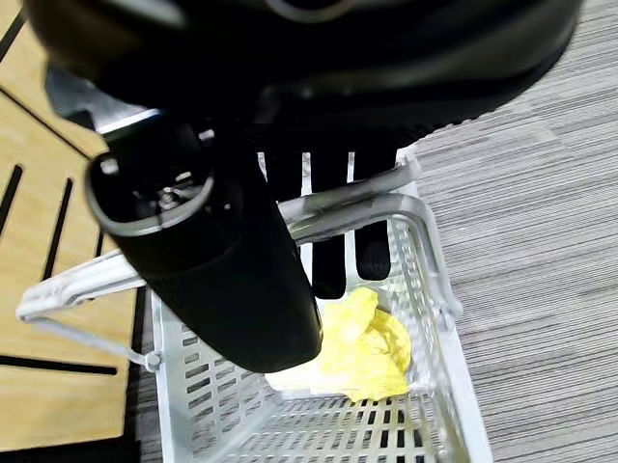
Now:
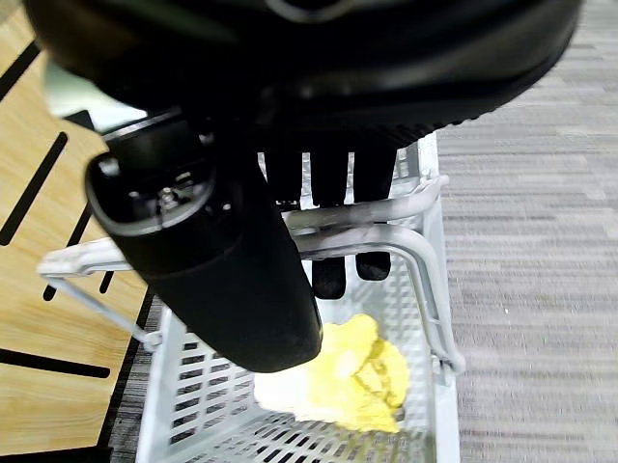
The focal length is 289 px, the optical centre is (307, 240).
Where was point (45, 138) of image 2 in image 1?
[8, 176]
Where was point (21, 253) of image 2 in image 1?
[10, 275]
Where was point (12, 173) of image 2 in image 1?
out of view
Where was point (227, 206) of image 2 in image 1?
on the gripper
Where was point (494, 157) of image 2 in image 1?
hidden
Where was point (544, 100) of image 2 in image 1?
hidden
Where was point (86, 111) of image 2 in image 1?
on the gripper
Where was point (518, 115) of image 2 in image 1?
hidden
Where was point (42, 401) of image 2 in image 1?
[60, 399]
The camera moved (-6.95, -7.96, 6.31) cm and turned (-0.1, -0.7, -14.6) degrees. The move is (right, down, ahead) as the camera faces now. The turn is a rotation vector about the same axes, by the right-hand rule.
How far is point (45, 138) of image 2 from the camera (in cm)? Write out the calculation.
Same point in image 1: (8, 176)
Lens distortion: small
With the camera's turn undone = (8, 176) rotated by (0.1, 0.7, 14.6) degrees = (40, 104)
Shift in y = 104 - 138 = -34 px
Pixels from centre = 104 - 240 = -136 px
Depth = (focal length × move down - pixels from centre × move ahead) / shift = (289 × (-7.96) - (-136) × 6.31) / (-34) = (-2300.44 - (-858.16)) / (-34) = -1442.28 / (-34) = 42.4 cm
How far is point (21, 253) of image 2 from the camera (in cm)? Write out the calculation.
Same point in image 1: (10, 275)
Lens distortion: small
With the camera's turn undone = (10, 275) rotated by (0.1, 0.7, 14.6) degrees = (18, 199)
Shift in y = 199 - 253 = -54 px
Pixels from centre = 199 - 240 = -41 px
Depth = (focal length × move down - pixels from centre × move ahead) / shift = (289 × (-7.96) - (-41) × 6.31) / (-54) = (-2300.44 - (-258.71)) / (-54) = -2041.73 / (-54) = 37.8 cm
